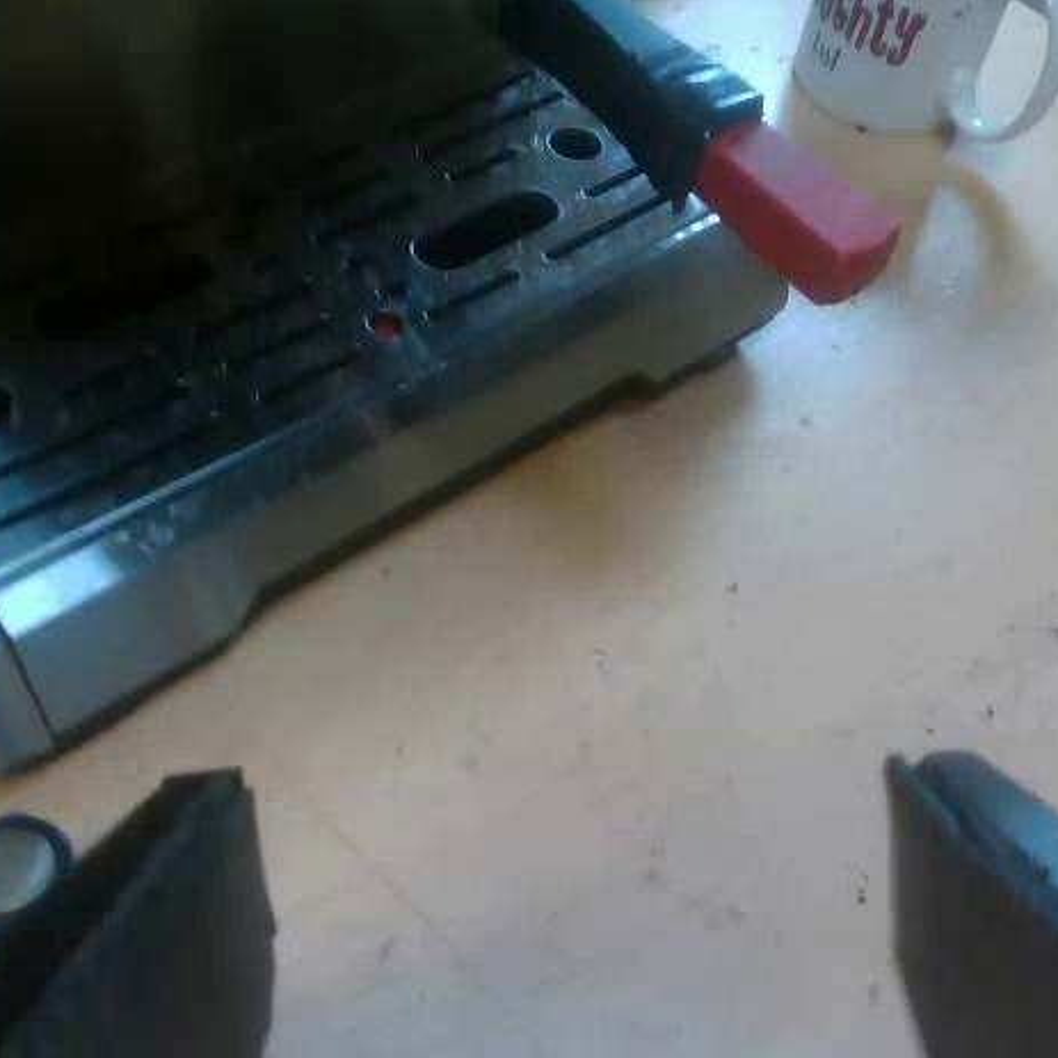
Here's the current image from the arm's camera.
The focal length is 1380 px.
When the red-tipped holder and the worktop are compared by camera distance, the farther is the worktop.
From the blue tamper at pixel (7, 871) to the worktop at pixel (750, 647) it is 23 cm.
The physical length of the red-tipped holder comes to roughly 5 cm.
The blue tamper sits 28 cm from the camera.
